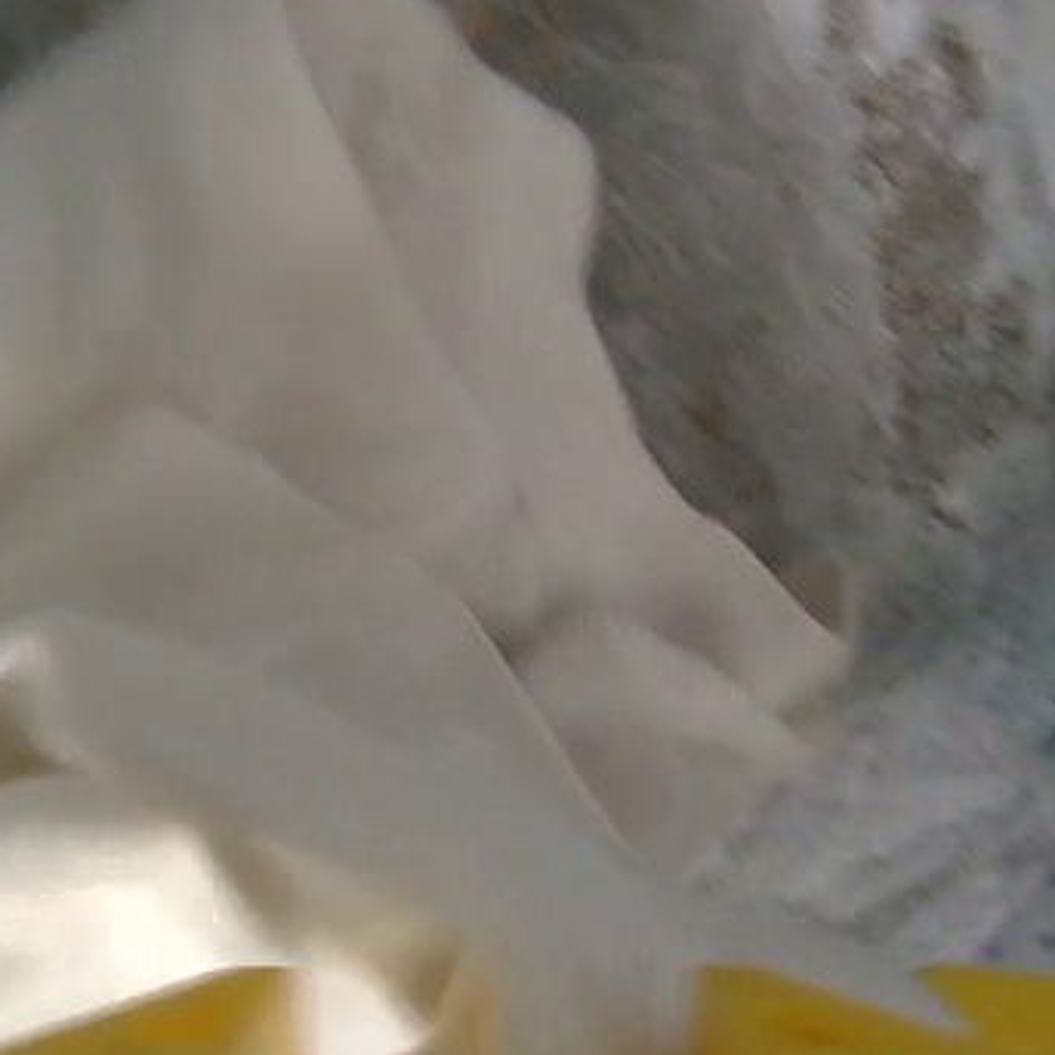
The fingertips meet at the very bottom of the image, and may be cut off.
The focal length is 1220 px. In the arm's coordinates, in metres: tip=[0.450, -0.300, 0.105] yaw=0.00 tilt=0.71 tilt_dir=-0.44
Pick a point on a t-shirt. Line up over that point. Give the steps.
T-shirt: pixel (245, 455)
Going straight down, the gripper lands at: (491, 1034)
Error right in the image ≈ 0.018 m (measured in the arm's xy plane; from this camera angle, the point appears left of the landing spot)
Error up in the image ≈ 0.008 m
Image right, in the arm's axes = (cos(yaw), sin(yaw)) = (cos(0.00), sin(0.00)) = (1.000, 0.000)
Image up, in the arm's axes = (-sin(yaw), cos(yaw)) = (0.000, 1.000)
Move = error right * image right + error up * image up = 0.018 * (1.000, 0.000) + 0.008 * (0.000, 1.000) = (0.018, 0.008) m
Goal = tip + move = (0.450, -0.300) + (0.018, 0.008) = (0.468, -0.292) m
Length of the move = sqrt(0.018^2 + 0.008^2) = 0.01970 m
Lined up before the move (within 0.02 m)? 0.01970 < 0.02, so yes
